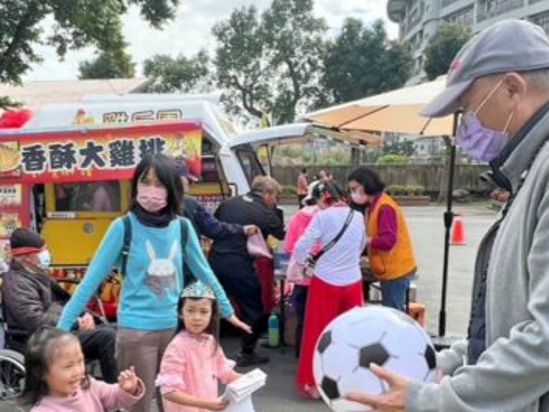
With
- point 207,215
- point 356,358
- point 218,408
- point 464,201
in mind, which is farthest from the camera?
point 464,201

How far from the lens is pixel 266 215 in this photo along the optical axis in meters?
5.83

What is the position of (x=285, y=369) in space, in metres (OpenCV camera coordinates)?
(0.10, 1.66, 5.79)

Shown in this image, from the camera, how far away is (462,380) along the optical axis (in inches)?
52.7

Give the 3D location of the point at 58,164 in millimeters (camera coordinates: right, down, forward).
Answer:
(-2372, -448, 6265)

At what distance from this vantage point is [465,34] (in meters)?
34.9

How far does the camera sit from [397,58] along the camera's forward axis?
36993 millimetres

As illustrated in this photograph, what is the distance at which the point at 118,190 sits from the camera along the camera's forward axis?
665 centimetres

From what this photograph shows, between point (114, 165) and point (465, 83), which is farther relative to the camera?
point (114, 165)

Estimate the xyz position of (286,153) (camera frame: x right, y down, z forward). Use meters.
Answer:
(0.62, -2.86, 32.57)

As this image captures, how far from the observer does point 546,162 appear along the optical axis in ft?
4.49

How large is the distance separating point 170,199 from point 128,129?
10.4 ft

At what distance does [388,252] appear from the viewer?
548 centimetres

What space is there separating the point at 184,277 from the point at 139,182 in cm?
63

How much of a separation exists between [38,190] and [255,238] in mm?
2671

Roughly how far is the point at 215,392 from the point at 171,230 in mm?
945

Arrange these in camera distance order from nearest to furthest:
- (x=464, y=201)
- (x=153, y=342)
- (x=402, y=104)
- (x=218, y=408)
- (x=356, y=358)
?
(x=356, y=358) < (x=218, y=408) < (x=153, y=342) < (x=402, y=104) < (x=464, y=201)

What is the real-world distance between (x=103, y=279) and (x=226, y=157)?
387 centimetres

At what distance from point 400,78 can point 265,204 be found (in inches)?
1319

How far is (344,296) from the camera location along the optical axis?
15.9ft

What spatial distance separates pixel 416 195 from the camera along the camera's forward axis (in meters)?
25.8

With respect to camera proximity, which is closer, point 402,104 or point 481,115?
point 481,115

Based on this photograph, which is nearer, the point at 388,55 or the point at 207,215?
the point at 207,215
